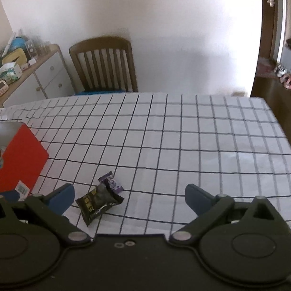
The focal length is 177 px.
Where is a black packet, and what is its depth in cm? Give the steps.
Pixel: (98, 201)
Endpoints: (90, 191), (105, 212)
Span in pixels = √((105 − 90)² + (212 − 191)²) = 26 px
True span ≈ 4.0 cm
Distance = focal length × true span / span in pixels = 177 × 4.0 / 26 = 27.2 cm
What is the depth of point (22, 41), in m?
0.870
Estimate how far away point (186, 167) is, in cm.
29.7
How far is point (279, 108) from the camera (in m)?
1.325
